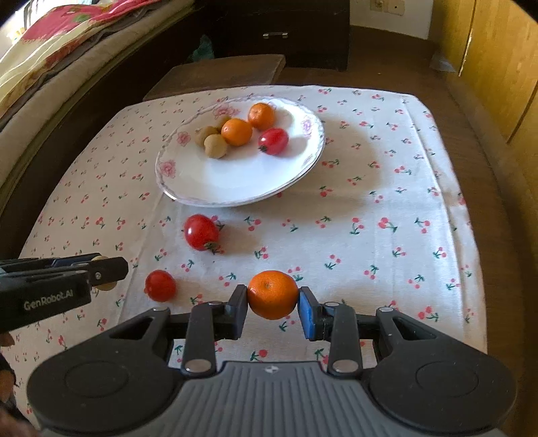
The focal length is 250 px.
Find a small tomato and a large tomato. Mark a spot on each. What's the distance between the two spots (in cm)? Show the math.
Small tomato: pixel (273, 141), depth ≈ 25.0 cm
Large tomato: pixel (201, 232), depth ≈ 20.9 cm
Difference across the image ≈ 11.4 cm
Depth difference = 25.0 − 20.9 = 4.1 cm
Straight-line distance = √(difference across the image² + depth difference²) = √(11.4² + 4.1²) = 12.1 cm
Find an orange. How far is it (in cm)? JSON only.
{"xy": [273, 295], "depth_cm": 13.5}
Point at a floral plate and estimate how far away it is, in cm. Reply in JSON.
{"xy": [235, 188], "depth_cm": 25.0}
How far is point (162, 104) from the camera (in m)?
0.392
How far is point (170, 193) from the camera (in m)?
0.219
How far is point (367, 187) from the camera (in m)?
0.237
